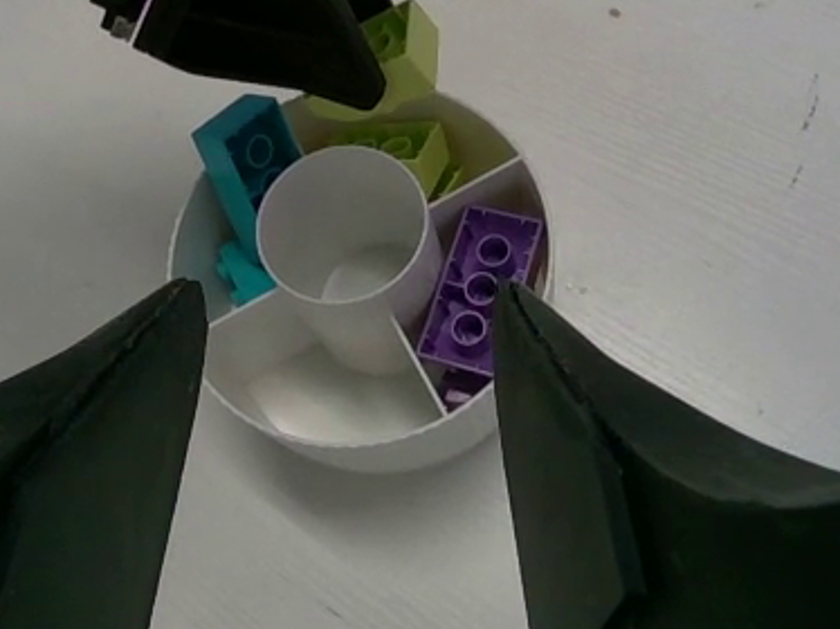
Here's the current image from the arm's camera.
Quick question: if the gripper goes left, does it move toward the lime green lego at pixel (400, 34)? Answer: No.
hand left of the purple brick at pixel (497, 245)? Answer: Yes.
